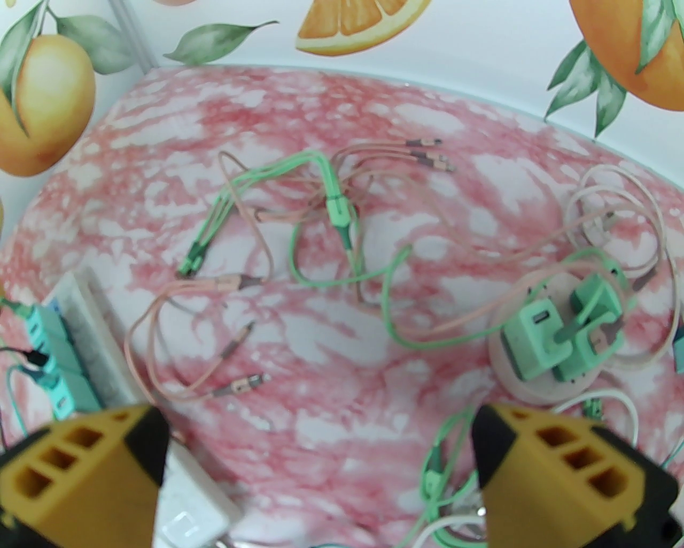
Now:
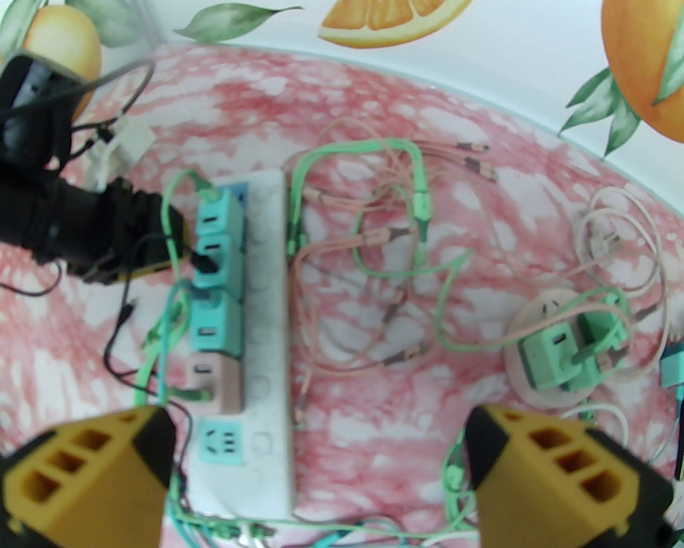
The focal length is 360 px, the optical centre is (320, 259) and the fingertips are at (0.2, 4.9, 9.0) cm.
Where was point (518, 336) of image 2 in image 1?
[500, 323]
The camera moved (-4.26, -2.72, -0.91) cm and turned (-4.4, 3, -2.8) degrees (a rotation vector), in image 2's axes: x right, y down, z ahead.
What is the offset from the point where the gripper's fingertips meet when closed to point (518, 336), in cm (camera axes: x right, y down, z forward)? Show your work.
In image 1: (500, 323)
Lens distortion: too large to triangulate
Estimated depth ≈ 23.0 cm
Right of the camera ≈ 14.7 cm
Down from the camera ≈ 5.7 cm
From the fingertips = (right, down, depth) − fingertips = (14.7, 5.7, 23.0) − (0.2, 4.9, 9.0) = (14.5, 0.8, 14.0) cm
Is that point where the fingertips would close? no
